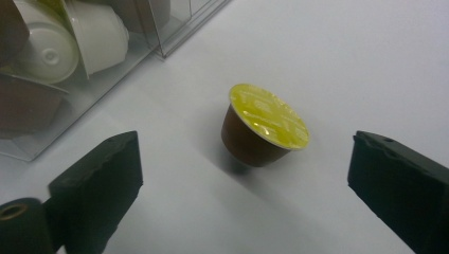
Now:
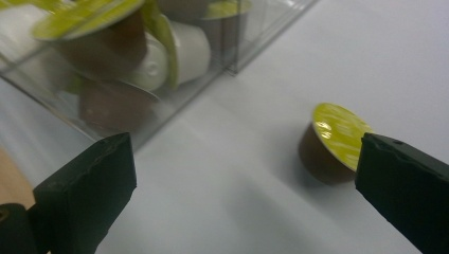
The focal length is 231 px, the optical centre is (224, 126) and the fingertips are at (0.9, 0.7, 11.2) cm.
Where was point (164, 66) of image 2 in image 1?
[70, 52]
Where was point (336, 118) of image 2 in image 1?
[254, 95]
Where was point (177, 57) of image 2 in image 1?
[78, 43]
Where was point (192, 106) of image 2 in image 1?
[114, 95]
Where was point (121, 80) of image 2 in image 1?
[5, 74]
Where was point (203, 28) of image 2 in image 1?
[115, 7]
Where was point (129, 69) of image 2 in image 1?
[8, 58]
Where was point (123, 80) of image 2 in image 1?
[8, 73]
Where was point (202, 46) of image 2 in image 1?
[112, 28]
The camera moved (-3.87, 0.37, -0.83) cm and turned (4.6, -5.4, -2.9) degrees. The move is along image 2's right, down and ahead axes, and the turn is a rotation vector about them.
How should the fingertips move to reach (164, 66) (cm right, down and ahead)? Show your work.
In image 1: (70, 52)
Lens distortion: small
Corrected for the turn = (70, 52) rotated by (-4.6, 5.4, 2.9) degrees = (106, 69)
Shift in x = 106 - 164 = -58 px
Pixels from centre = 106 - 224 = -118 px
Depth = (focal length * move right - pixels from centre * move ahead) / shift = (231 * (-3.87) - (-118) * (-0.83)) / (-58) = (-893.97 - 97.94) / (-58) = -991.91 / (-58) = 17.1 cm
Right of the camera = (x - centre x) * depth / focal length = (164 - 224) * 17.1 / 231 = -4.4 cm
Down from the camera = (y - centre y) * depth / focal length = (66 - 126) * 17.1 / 231 = -4.4 cm
From the fingertips = (right, down, depth) - fingertips = (-4.4, -4.4, 17.1) - (0.9, 0.7, 11.2) = (-5.3, -5.1, 5.9) cm
Is that point where the fingertips would close? no
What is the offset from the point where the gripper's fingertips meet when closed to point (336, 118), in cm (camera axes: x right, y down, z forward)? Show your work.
In image 1: (254, 95)
Lens distortion: small
Corrected for the turn = (254, 95) rotated by (-4.6, 5.4, 2.9) degrees = (277, 115)
Shift in x = 277 - 336 = -59 px
Pixels from centre = 277 - 224 = 53 px
Depth = (focal length * move right - pixels from centre * move ahead) / shift = (231 * (-3.87) - 53 * (-0.83)) / (-59) = (-893.97 - (-43.99)) / (-59) = -849.98 / (-59) = 14.4 cm
Right of the camera = (x - centre x) * depth / focal length = (336 - 224) * 14.4 / 231 = 7.0 cm
Down from the camera = (y - centre y) * depth / focal length = (118 - 126) * 14.4 / 231 = -0.5 cm
From the fingertips = (right, down, depth) - fingertips = (7.0, -0.5, 14.4) - (0.9, 0.7, 11.2) = (6.1, -1.2, 3.2) cm
Is that point where the fingertips would close? no
